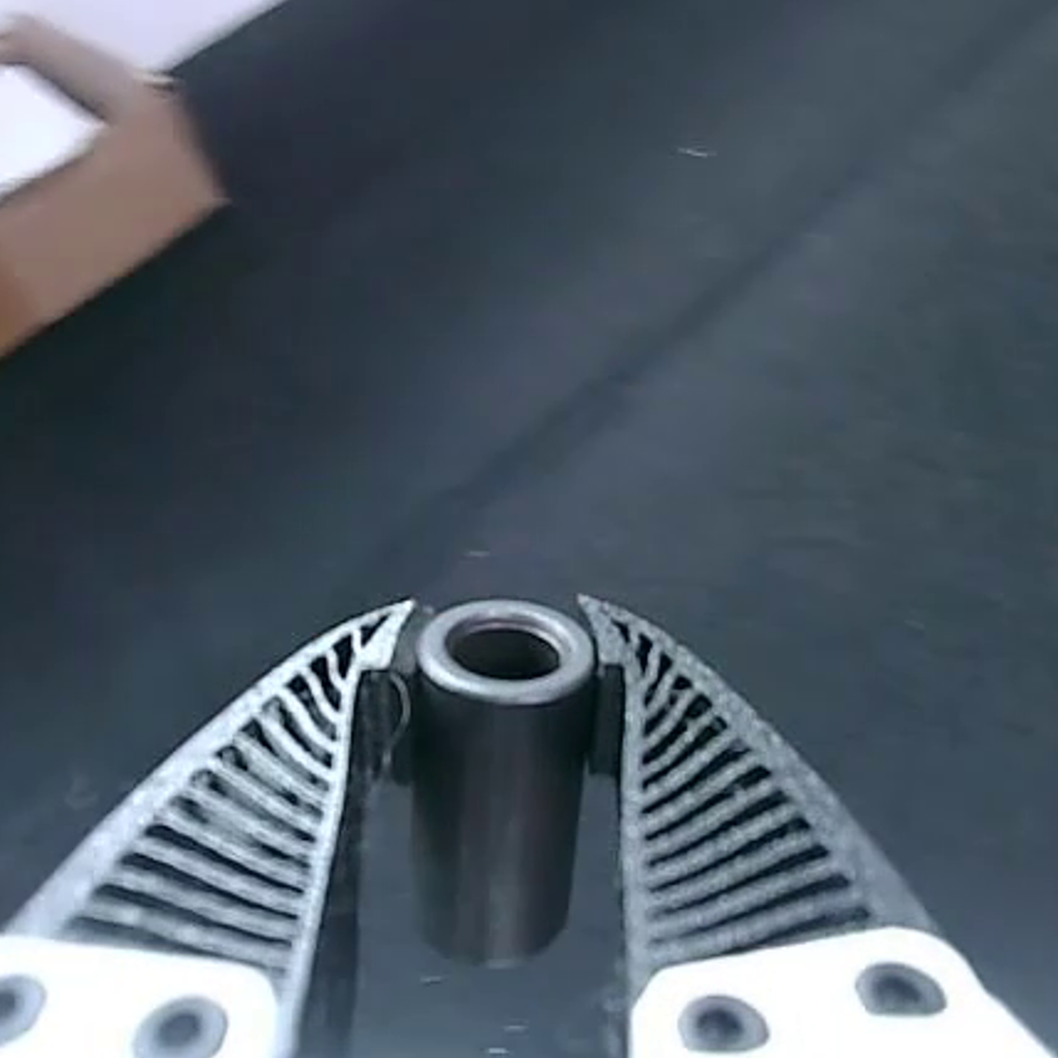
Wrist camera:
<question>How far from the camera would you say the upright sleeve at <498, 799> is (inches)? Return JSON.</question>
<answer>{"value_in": 4.8}</answer>
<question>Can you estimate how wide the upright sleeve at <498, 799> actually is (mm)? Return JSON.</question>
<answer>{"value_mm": 20}</answer>
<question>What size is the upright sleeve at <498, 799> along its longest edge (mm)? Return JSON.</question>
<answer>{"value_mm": 42}</answer>
